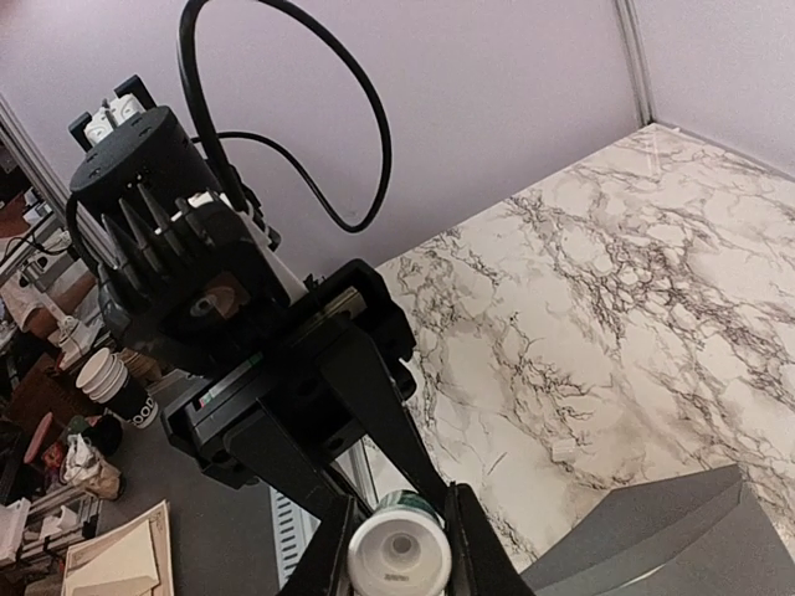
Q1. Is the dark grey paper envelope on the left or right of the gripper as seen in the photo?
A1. right

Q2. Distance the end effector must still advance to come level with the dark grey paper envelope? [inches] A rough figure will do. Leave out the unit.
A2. 3

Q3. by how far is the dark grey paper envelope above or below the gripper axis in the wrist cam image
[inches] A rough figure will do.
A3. down: 7

